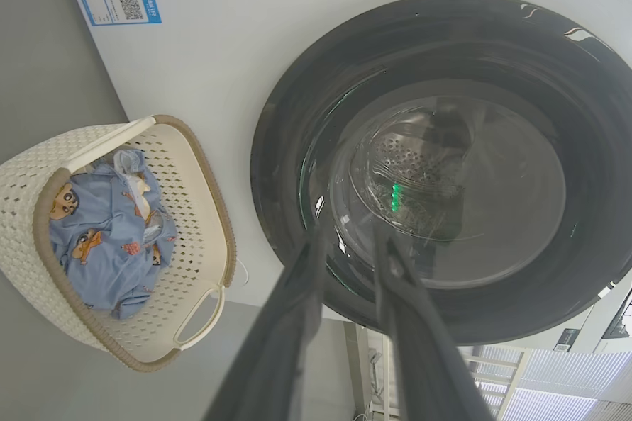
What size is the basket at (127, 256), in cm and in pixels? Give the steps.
Physical span ≈ 28.9 cm
Edge pixels: (56, 136), (182, 349)
Apparent span = √((182 - 56)² + (349 - 136)²) = 247 px
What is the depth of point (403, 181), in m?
0.484
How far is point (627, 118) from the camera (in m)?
0.309
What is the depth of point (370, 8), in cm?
32.8
